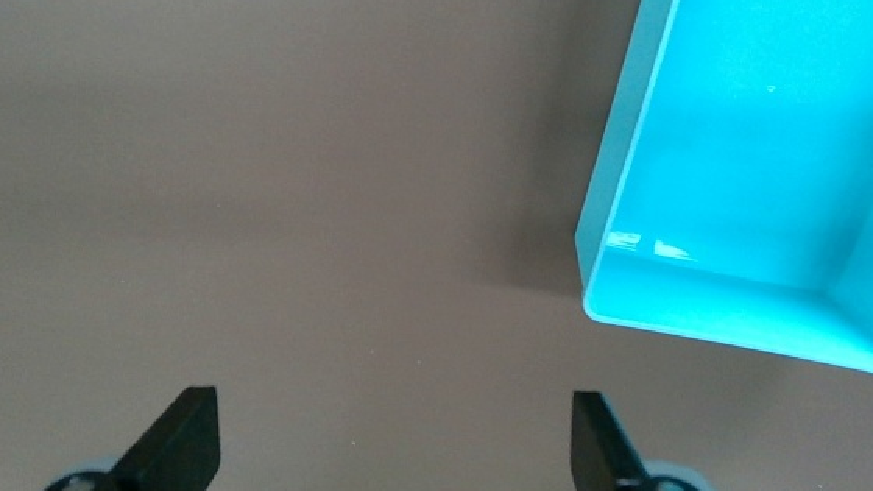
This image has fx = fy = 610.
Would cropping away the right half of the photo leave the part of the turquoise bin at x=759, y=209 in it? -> no
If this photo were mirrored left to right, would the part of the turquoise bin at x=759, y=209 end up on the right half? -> no
